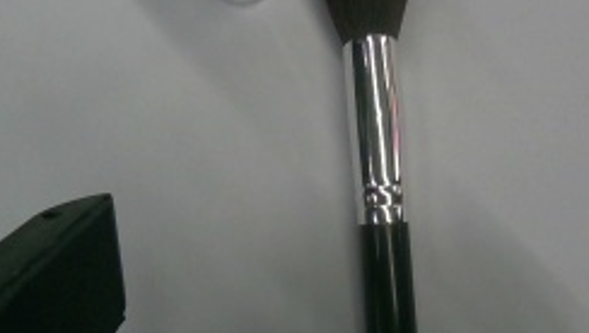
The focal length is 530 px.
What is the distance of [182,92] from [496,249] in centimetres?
9.2

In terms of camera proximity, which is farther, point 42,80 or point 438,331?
point 42,80

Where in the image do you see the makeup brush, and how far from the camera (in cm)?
(380, 143), 13.1 cm

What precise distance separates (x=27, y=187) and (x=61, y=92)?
27 mm

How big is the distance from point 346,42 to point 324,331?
7.4 centimetres

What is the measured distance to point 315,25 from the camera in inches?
5.71

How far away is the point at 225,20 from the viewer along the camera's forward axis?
14.8cm

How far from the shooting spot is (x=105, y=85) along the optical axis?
147 mm

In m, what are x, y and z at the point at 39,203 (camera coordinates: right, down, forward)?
(-0.067, 0.010, 0.141)

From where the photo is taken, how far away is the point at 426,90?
138 millimetres

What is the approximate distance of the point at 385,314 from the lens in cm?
12.0

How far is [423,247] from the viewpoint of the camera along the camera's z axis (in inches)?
5.12

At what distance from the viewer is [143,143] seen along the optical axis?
142 mm

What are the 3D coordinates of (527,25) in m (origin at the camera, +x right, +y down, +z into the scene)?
(0.063, -0.038, 0.139)

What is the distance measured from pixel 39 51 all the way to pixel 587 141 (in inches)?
5.89

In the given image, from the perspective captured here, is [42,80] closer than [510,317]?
No

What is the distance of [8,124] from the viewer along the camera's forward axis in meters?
0.147
